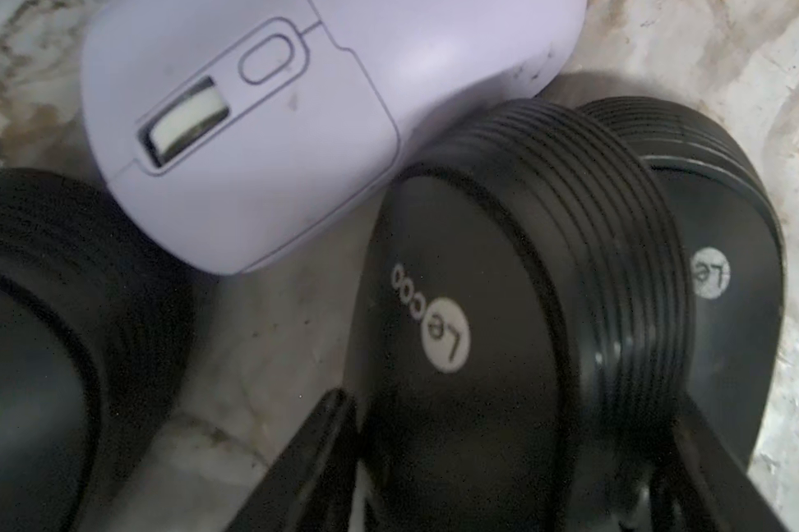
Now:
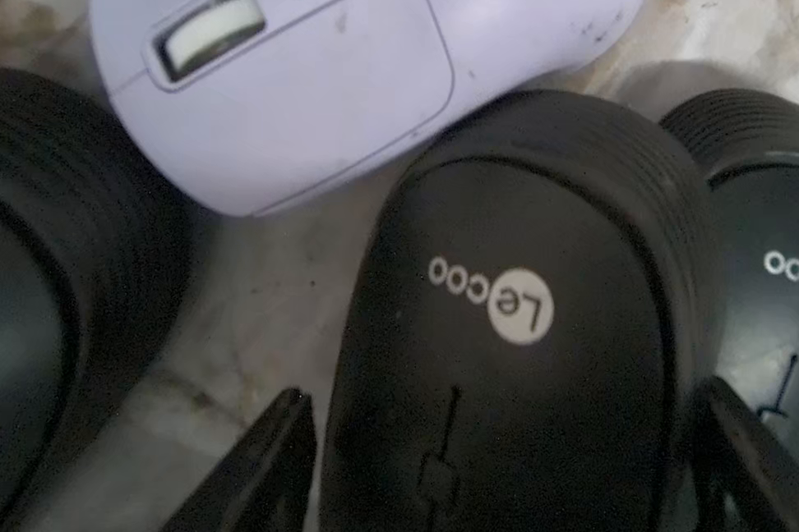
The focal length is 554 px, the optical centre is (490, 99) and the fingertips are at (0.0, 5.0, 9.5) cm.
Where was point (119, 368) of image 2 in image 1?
[139, 419]
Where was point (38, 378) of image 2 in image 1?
[69, 436]
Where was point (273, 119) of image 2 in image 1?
[245, 189]
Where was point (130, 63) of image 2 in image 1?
[121, 155]
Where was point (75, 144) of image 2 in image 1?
[82, 230]
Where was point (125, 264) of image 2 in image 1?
[135, 329]
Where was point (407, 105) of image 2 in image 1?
[358, 164]
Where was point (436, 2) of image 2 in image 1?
[374, 73]
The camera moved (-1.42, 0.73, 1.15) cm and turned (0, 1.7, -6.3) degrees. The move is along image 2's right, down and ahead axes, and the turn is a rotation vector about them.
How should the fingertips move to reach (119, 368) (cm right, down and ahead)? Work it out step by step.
Match in image 1: (139, 419)
Lens distortion: small
With the camera's turn undone = (139, 419) rotated by (0, -1.7, 6.3) degrees = (82, 383)
Disparity in x = 82 − 119 = -37 px
Pixels from centre = 82 − 490 = -408 px
Depth = (focal length × move right − pixels from centre × move ahead) ÷ disparity = (554 × (-1.42) − (-408) × 1.15) ÷ (-37) = (-786.68 − (-469.2)) ÷ (-37) = -317.48 ÷ (-37) = 8.6 cm
Right of the camera ≈ -5.8 cm
Down from the camera ≈ 3.9 cm
From the fingertips = (right, down, depth) − fingertips = (-5.8, 3.9, 8.6) − (0.0, 5.0, 9.5) = (-5.8, -1.1, -0.9) cm
Between the fingers? no
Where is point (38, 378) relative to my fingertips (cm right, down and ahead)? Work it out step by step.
Match in image 1: (69, 436)
Lens distortion: small
With the camera's turn undone = (69, 436) rotated by (0, -1.7, 6.3) degrees = (7, 394)
Disparity in x = 7 − 38 = -31 px
Pixels from centre = 7 − 490 = -483 px
Depth = (focal length × move right − pixels from centre × move ahead) ÷ disparity = (554 × (-1.42) − (-483) × 1.15) ÷ (-31) = (-786.68 − (-555.45)) ÷ (-31) = -231.23 ÷ (-31) = 7.5 cm
Right of the camera ≈ -6.1 cm
Down from the camera ≈ 3.5 cm
From the fingertips = (right, down, depth) − fingertips = (-6.1, 3.5, 7.5) − (0.0, 5.0, 9.5) = (-6.1, -1.5, -2.0) cm
Between the fingers? no
